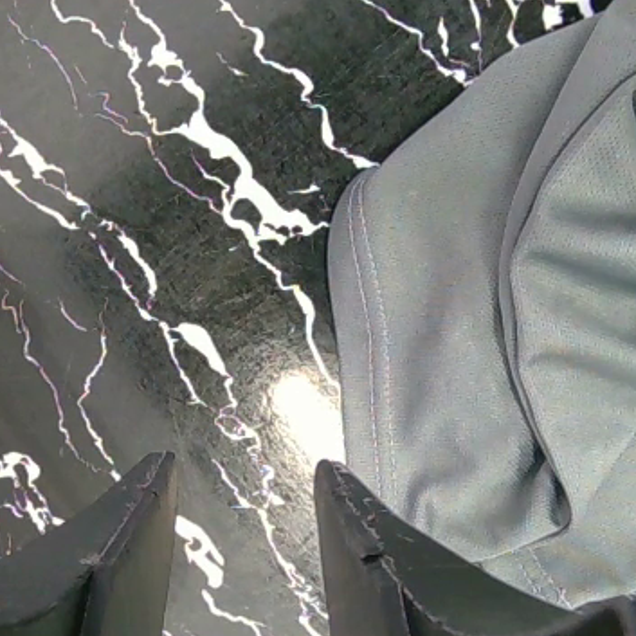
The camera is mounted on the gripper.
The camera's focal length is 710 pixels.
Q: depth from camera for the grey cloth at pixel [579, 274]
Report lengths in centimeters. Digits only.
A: 21.6
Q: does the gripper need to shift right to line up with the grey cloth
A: Yes.
